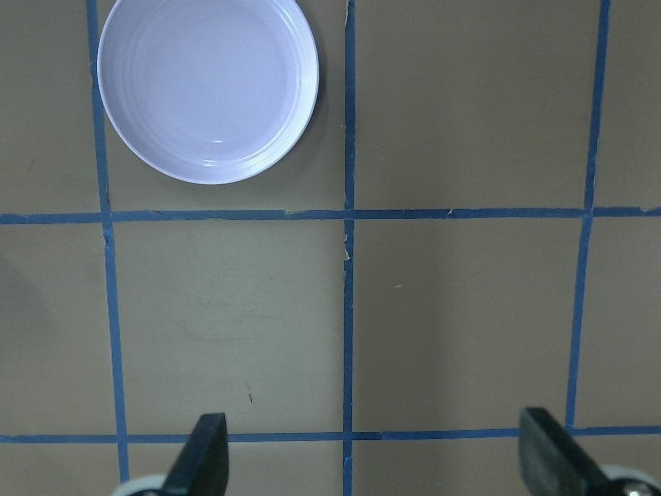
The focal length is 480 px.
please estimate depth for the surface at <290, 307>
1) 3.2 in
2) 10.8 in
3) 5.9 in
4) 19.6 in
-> 4
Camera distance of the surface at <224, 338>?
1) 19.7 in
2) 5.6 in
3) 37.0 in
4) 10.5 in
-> 1
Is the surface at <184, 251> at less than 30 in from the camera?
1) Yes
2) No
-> 1
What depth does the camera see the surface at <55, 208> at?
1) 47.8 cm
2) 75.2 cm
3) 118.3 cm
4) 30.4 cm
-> 1
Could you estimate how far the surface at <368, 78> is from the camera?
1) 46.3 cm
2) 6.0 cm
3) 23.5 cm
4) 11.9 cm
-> 1
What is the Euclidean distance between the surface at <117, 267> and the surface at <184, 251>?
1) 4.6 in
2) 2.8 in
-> 2
